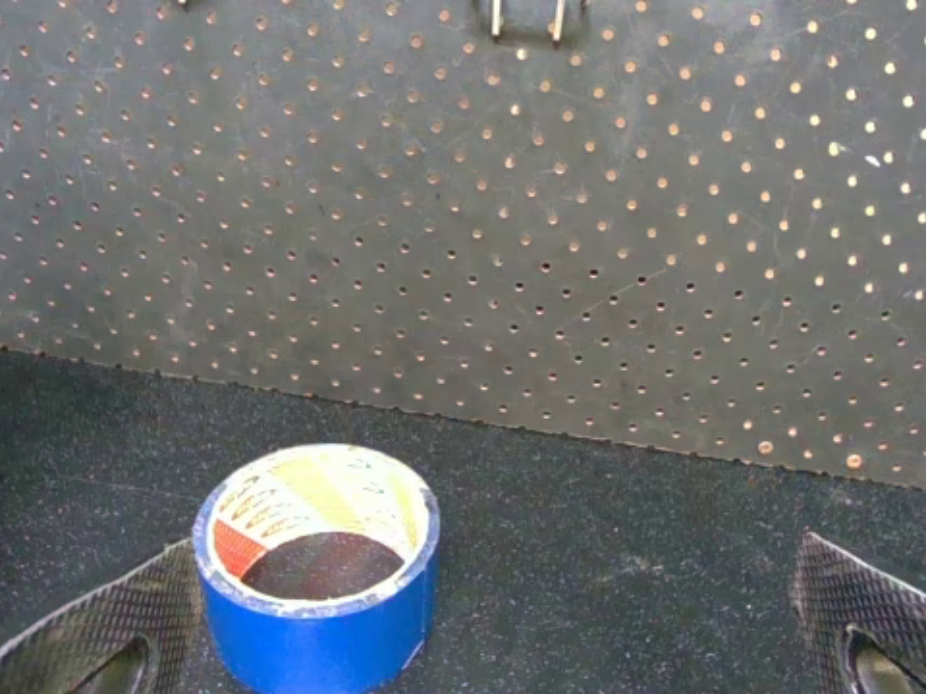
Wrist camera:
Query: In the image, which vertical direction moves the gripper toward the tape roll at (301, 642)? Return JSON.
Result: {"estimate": "down"}
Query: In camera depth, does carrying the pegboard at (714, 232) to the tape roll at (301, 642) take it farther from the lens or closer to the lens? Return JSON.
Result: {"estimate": "closer"}
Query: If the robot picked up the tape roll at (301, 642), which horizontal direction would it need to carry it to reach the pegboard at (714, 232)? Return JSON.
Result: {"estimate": "right"}
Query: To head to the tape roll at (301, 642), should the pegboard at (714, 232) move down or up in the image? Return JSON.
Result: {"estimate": "down"}
